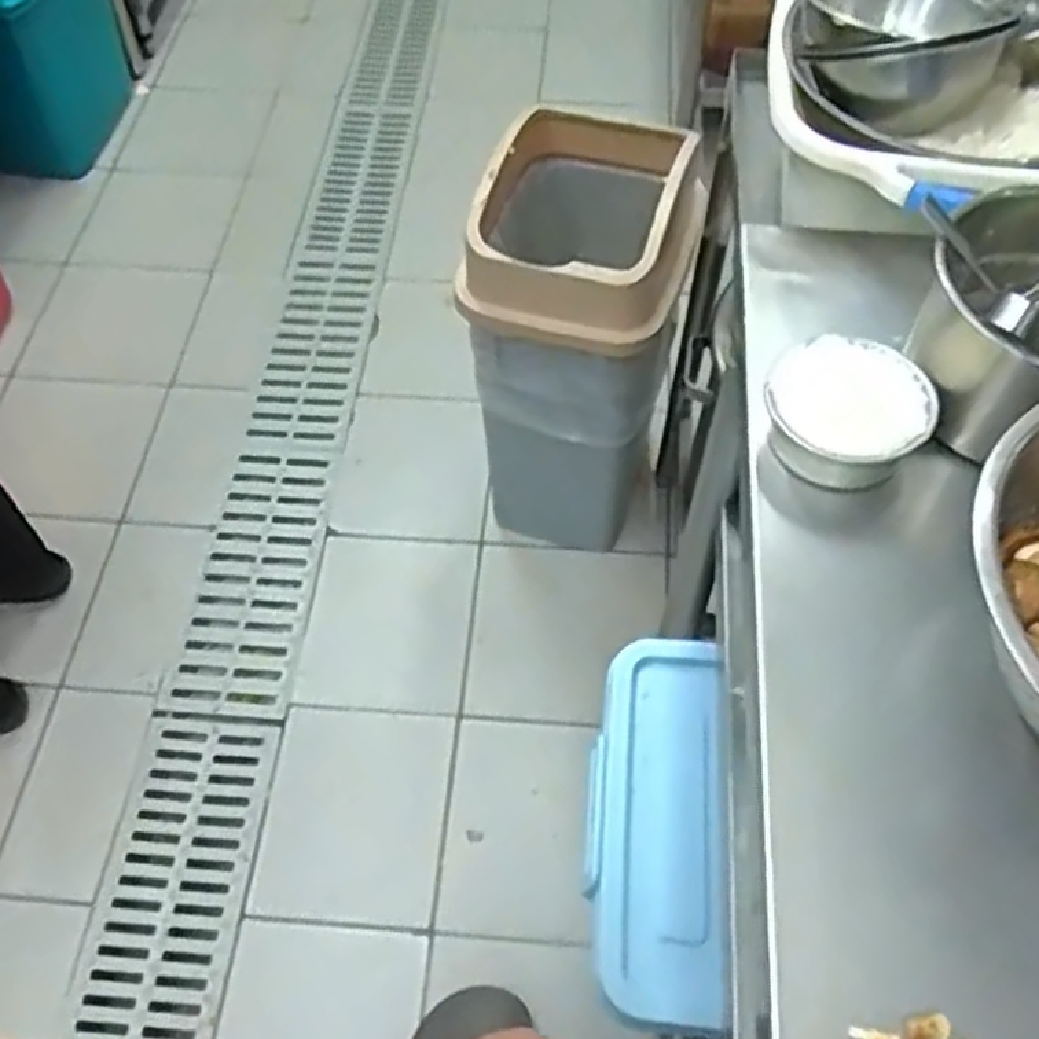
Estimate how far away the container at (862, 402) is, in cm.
73.3
